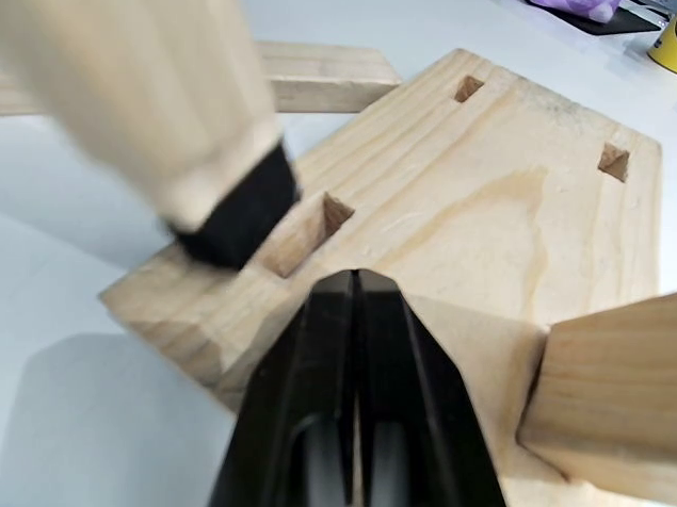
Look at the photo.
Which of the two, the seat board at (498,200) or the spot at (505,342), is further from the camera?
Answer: seat board at (498,200)
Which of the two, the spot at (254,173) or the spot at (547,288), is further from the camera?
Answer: spot at (547,288)
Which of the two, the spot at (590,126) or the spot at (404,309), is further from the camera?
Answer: spot at (590,126)
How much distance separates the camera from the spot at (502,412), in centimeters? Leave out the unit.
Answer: 8.6
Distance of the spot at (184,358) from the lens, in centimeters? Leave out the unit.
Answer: 8.1
